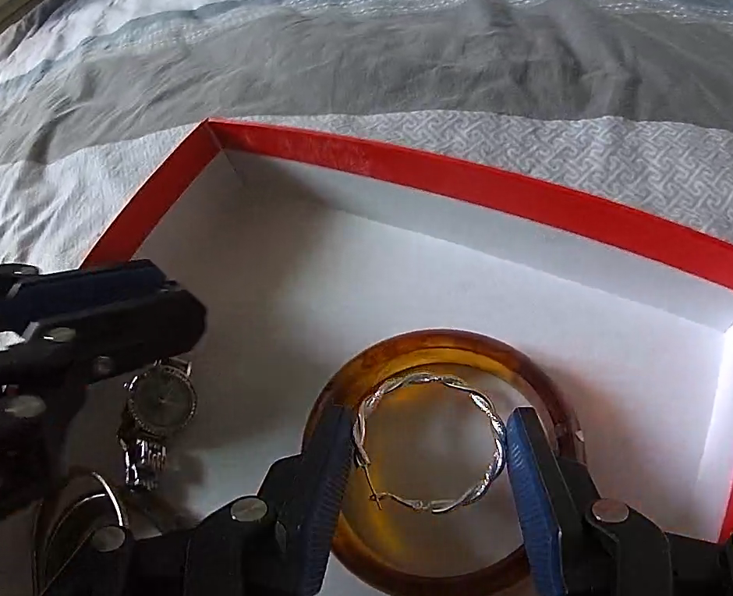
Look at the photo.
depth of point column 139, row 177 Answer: around 23.9 cm
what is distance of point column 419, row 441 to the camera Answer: around 12.7 cm
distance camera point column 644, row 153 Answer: around 16.7 cm
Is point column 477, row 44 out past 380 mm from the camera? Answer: no
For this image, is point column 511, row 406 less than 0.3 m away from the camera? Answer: yes
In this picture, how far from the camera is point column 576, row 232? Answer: around 12.6 cm
